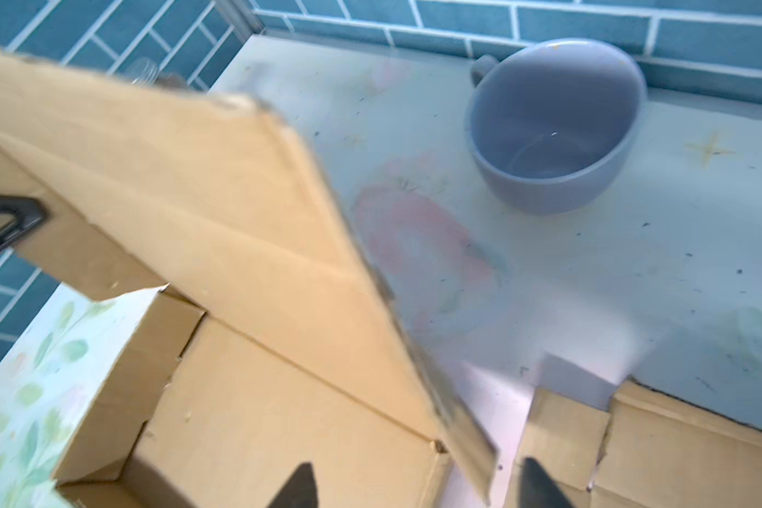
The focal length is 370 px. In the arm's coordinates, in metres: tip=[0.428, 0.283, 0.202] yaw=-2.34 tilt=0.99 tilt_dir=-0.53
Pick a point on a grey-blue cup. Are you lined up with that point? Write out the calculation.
Grey-blue cup: at (554, 123)
Going straight down, the gripper lands at: (501, 475)
Gap right in the image ≈ 0.080 m
Gap up in the image ≈ 0.251 m
Image right, in the arm's axes = (cos(yaw), sin(yaw)) = (cos(-2.34), sin(-2.34)) = (-0.696, -0.718)
Image up, in the arm's axes = (-sin(yaw), cos(yaw)) = (0.718, -0.696)
Move = gap right × image right + gap up × image up = 0.080 × (-0.696, -0.718) + 0.251 × (0.718, -0.696) = (0.125, -0.232) m
Goal = tip + move = (0.428, 0.283) + (0.125, -0.232) = (0.553, 0.051) m
Distance to move = √(0.125² + (-0.232)²) = 0.264 m
Lined up (within 0.02 m)? 0.264 ≥ 0.02, so no
